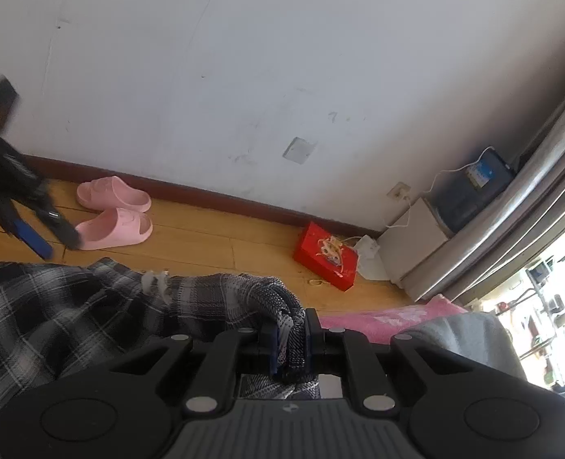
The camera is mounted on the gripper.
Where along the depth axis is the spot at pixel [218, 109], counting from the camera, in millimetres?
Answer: 787 mm
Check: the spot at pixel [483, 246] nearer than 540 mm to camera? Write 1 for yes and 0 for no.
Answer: 0
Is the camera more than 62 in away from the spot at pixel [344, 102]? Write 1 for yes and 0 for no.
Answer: 0
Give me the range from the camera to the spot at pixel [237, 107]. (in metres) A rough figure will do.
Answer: 0.79 m
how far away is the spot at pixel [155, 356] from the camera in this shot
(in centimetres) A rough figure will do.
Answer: 7 cm
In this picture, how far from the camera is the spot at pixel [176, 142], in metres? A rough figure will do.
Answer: 0.83 m
